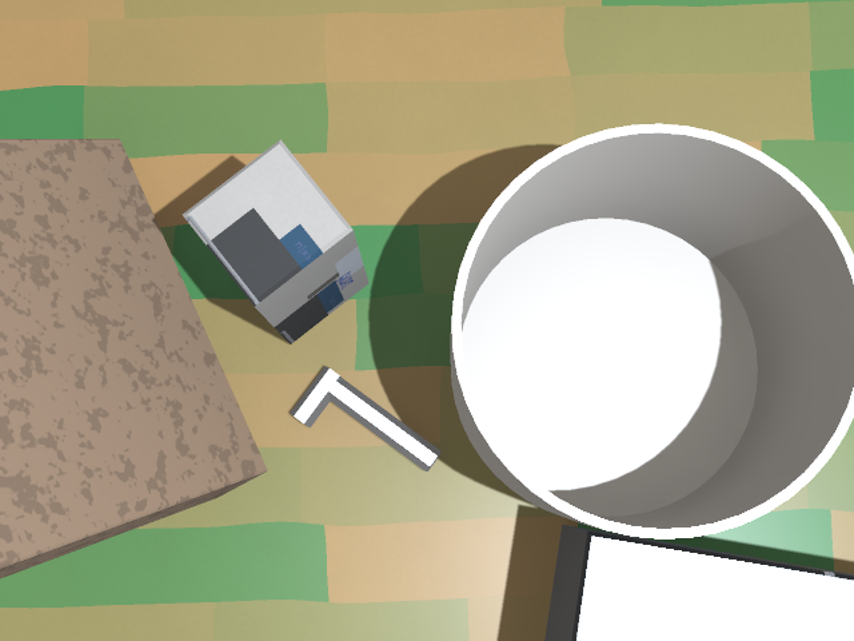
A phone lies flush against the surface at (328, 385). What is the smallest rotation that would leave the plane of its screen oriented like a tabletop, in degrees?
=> About 1°
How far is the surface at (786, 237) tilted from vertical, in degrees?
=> About 1°
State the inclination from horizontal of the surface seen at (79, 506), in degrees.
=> About 55°
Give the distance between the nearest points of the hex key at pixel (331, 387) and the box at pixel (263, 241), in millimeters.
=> About 9 millimeters
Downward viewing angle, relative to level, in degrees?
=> About 82°
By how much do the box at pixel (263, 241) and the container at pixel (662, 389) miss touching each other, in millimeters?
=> About 22 millimeters
